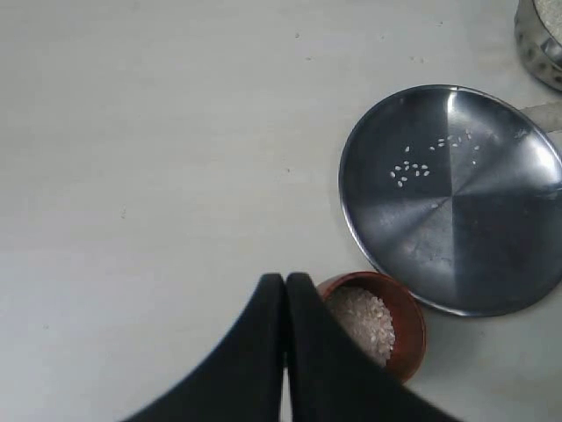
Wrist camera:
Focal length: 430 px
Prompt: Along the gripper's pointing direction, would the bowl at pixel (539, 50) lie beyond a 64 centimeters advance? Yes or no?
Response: no

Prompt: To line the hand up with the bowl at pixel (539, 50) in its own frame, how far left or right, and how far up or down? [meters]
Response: right: 0.227 meters, up: 0.053 meters

